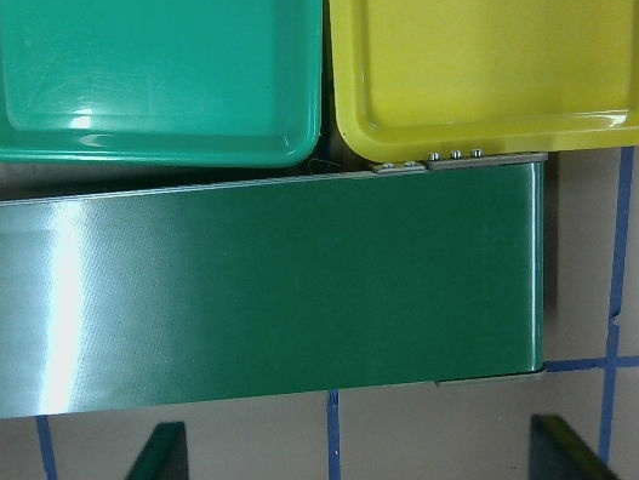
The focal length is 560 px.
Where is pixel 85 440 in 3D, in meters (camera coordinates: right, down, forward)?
(-0.197, 0.169, 0.476)

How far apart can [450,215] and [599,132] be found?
0.134 metres

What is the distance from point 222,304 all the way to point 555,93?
0.292m

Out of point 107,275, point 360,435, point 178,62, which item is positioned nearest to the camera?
point 107,275

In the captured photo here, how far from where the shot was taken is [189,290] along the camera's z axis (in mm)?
379

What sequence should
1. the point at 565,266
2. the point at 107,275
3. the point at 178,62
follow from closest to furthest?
the point at 107,275, the point at 178,62, the point at 565,266

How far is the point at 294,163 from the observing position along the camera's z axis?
0.401 metres

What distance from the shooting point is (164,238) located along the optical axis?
37.1cm

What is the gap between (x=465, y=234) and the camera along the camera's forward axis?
37.6cm

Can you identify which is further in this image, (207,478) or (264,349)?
(207,478)

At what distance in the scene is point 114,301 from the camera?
379mm

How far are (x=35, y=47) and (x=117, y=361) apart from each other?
23.2 cm

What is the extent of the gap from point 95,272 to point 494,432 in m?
0.353

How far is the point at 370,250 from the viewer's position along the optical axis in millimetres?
376

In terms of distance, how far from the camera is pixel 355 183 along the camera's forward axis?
36.6cm

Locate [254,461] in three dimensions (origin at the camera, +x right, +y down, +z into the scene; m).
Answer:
(-0.056, 0.190, 0.488)

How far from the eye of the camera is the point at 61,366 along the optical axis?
38.7cm

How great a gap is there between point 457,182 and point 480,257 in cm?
5.4

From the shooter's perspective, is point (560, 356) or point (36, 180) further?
point (560, 356)

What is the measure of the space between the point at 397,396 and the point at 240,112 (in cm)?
26.7

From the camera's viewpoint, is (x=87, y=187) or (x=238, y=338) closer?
(x=238, y=338)

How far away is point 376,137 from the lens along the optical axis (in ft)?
1.325

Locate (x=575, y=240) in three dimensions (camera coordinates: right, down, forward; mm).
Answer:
(206, 0, 451)
